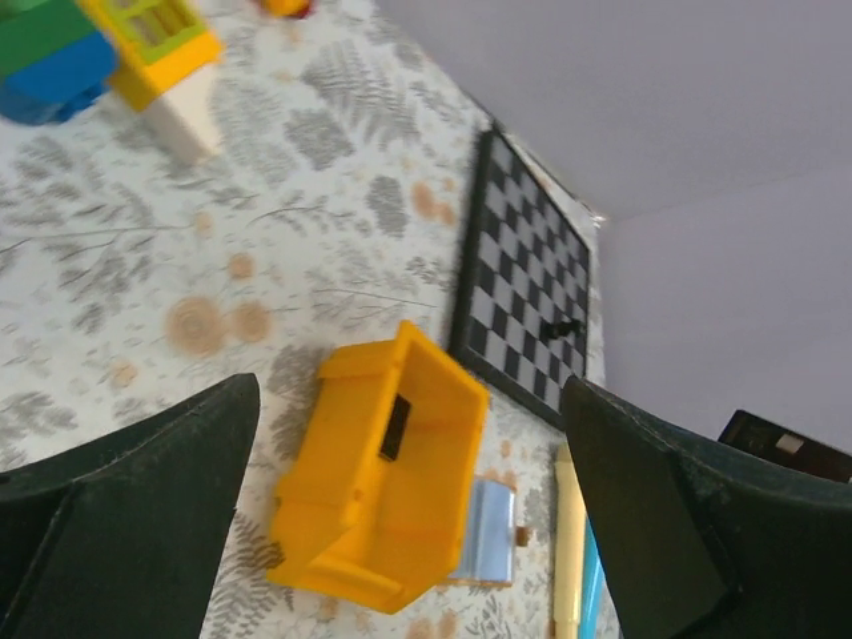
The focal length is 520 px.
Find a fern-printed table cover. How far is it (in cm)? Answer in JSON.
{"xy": [157, 278], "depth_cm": 31.0}
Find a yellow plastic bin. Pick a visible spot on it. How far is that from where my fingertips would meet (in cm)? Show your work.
Where the fingertips would meet: at (409, 387), depth: about 14.9 cm
Yellow plastic bin: at (370, 515), depth: about 41.7 cm
Forward = object depth - fingertip depth = 41.7 - 14.9 = 26.8 cm
Right of the fingertips: about -3.5 cm
Down from the fingertips: about 13.6 cm
Straight-line distance = sqrt(forward^2 + right^2 + down^2) = sqrt(26.8^2 + (-3.5)^2 + 13.6^2) = 30.3 cm
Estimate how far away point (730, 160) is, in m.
0.81
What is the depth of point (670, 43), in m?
0.58
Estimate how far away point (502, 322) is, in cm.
58.9
